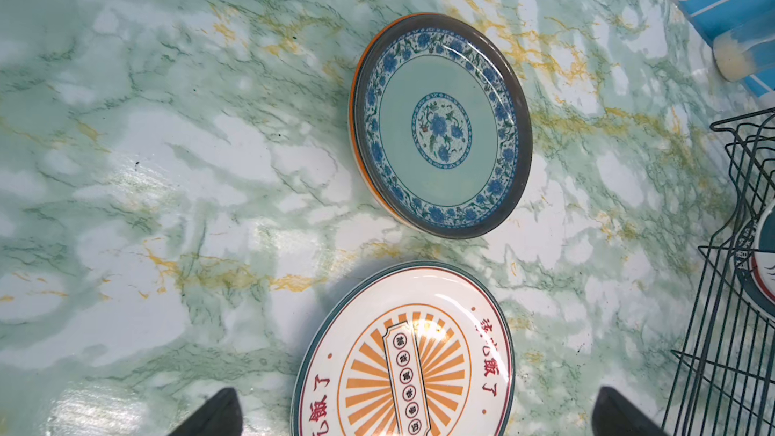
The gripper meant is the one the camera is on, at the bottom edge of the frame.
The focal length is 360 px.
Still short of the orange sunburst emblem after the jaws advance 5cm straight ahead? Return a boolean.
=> true
